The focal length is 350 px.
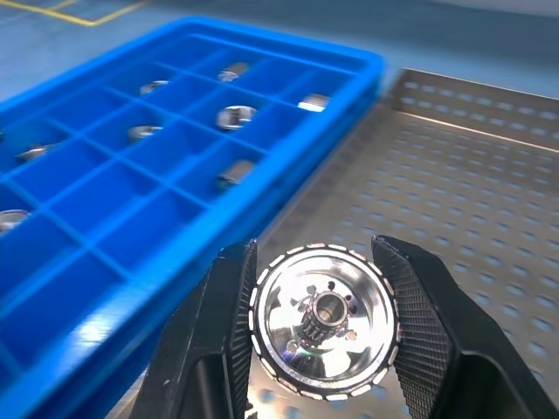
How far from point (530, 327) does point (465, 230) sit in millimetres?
71

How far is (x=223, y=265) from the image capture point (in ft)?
0.278

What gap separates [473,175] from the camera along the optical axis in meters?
0.270

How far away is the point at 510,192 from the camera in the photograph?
25.6cm

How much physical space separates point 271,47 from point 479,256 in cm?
25.1

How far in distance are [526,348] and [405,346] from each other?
151mm

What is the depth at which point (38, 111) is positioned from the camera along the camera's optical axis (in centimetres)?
27.9

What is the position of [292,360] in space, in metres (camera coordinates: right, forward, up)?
(0.004, 0.080, -0.035)

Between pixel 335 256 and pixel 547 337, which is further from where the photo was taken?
pixel 547 337

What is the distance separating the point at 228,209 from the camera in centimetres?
17.8

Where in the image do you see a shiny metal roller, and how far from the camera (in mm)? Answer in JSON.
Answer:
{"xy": [296, 296], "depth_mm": 87}

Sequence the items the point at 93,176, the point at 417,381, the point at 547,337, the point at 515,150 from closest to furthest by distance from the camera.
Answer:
the point at 417,381, the point at 547,337, the point at 93,176, the point at 515,150

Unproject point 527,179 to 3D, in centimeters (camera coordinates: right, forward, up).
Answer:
(19.7, 26.4, 2.4)

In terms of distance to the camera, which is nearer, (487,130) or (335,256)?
(335,256)

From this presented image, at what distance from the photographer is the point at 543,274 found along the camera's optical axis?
0.685ft

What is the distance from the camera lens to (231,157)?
0.253 meters

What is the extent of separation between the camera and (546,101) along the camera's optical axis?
26.8cm

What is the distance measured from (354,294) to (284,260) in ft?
0.064
